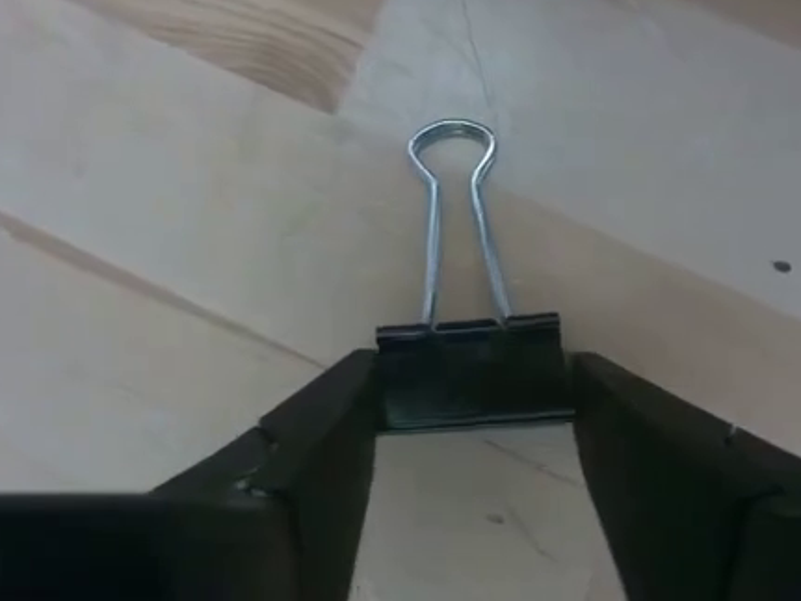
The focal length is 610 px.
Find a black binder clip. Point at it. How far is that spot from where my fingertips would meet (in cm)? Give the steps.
Where the fingertips would meet: pixel (478, 372), depth: about 10.9 cm
Black binder clip: pixel (467, 374), depth: about 10.6 cm
Forward = object depth - fingertip depth = 10.6 - 10.9 = -0.3 cm
Right of the fingertips: about -0.2 cm
Down from the fingertips: about 0.0 cm
Total distance = sqrt(forward^2 + right^2 + down^2) = sqrt((-0.3)^2 + (-0.2)^2 + 0.0^2) = 0.4 cm
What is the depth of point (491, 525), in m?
0.113
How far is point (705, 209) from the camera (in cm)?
10.8
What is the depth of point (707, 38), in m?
0.107
